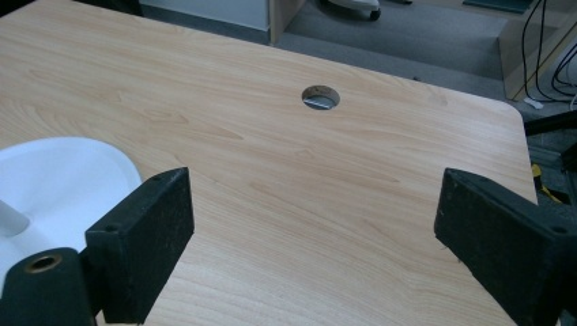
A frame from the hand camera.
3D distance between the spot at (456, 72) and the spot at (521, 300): 166.2 cm
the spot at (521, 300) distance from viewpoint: 6.7 cm
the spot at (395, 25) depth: 172.3 cm
